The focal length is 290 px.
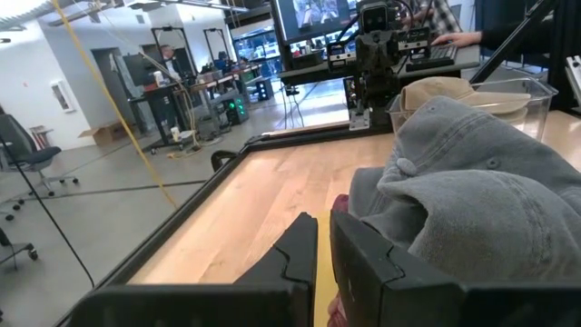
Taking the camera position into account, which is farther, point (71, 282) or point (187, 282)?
point (71, 282)

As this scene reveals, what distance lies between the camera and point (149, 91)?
401.3cm

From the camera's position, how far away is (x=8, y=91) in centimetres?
471.1

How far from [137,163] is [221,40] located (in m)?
2.443

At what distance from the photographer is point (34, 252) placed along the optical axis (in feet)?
7.307

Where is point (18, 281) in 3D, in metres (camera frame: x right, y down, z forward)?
(-1.877, 0.784, 1.994)

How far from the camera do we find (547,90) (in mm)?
448

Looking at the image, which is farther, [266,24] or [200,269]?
[266,24]

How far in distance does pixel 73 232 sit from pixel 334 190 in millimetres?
2872

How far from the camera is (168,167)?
12.137 feet

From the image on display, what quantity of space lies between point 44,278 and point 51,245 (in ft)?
1.780

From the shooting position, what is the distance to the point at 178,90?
4.159m

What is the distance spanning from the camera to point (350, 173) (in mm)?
568

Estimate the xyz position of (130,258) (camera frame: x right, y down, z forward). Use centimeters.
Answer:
(-24.0, 13.5, 42.9)

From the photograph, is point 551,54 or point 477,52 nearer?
point 551,54

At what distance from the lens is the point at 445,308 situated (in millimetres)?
38

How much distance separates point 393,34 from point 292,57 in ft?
2.705
